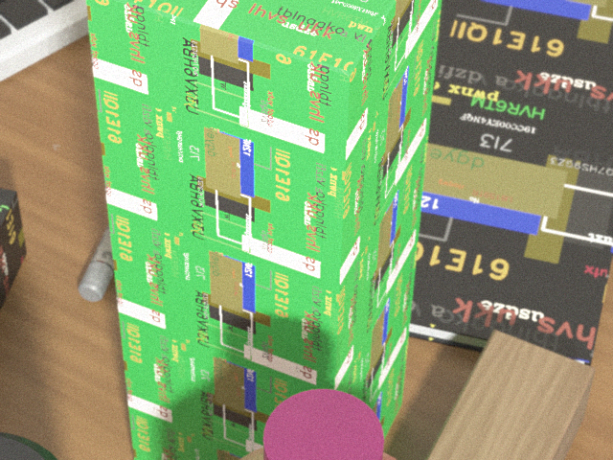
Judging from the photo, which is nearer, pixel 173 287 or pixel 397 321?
pixel 173 287

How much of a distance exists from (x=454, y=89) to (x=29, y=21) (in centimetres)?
18.4

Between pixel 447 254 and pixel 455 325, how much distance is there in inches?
1.36

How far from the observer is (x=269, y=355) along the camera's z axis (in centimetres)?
53.3

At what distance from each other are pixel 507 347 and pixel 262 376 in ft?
0.38

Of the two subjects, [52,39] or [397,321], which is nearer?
[397,321]

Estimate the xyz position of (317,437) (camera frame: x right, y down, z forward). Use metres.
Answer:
(0.003, 0.052, 0.438)

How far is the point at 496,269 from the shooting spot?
67.8 cm

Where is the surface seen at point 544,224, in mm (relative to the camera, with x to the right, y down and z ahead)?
(94, -2, 693)

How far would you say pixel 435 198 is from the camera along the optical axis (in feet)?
2.30

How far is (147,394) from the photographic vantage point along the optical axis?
22.83 inches

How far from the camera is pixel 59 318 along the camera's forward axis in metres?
0.67

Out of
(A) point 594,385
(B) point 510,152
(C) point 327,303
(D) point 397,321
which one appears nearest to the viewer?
(C) point 327,303

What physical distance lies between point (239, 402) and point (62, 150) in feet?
0.67

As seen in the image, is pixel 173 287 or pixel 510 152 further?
pixel 510 152

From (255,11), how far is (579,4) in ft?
1.18

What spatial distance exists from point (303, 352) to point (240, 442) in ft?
0.21

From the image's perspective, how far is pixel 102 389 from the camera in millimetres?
649

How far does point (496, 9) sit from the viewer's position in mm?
775

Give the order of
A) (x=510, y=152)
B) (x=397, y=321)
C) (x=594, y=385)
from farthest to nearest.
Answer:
(x=510, y=152)
(x=594, y=385)
(x=397, y=321)

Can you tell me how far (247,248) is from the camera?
0.50 meters

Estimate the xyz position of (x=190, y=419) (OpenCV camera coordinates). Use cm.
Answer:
(-3.8, 6.2, 58.0)

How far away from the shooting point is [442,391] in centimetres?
65.1
